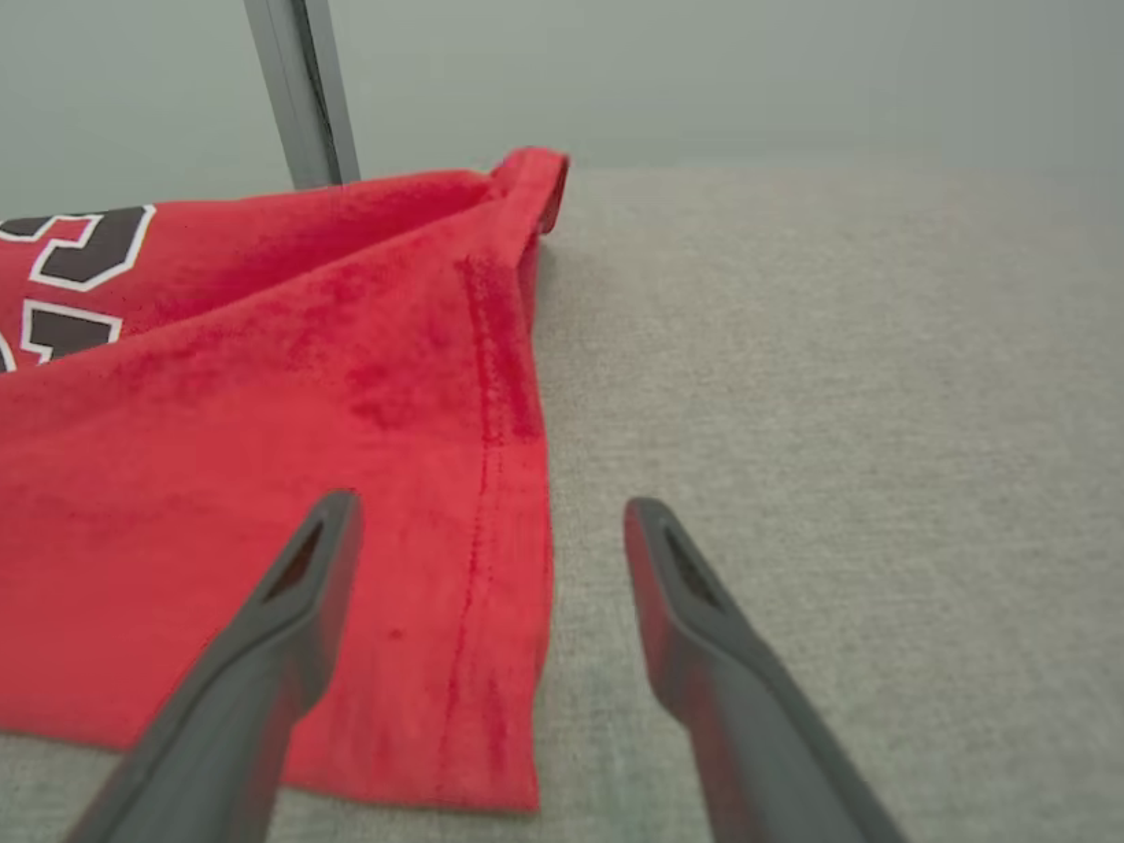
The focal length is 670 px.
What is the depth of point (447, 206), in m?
0.219
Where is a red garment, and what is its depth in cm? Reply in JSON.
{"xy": [78, 540], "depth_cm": 15.6}
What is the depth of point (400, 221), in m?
0.216
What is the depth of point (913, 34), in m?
0.537
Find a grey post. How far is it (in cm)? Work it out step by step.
Pixel: (298, 88)
Endpoints: (268, 92), (342, 79)
Size in the image = √((342 - 268)² + (92 - 79)²) = 75 px
Real size ≈ 6.5 cm
Distance = focal length × real size / size in the image = 670 × 6.5 / 75 = 58.1 cm
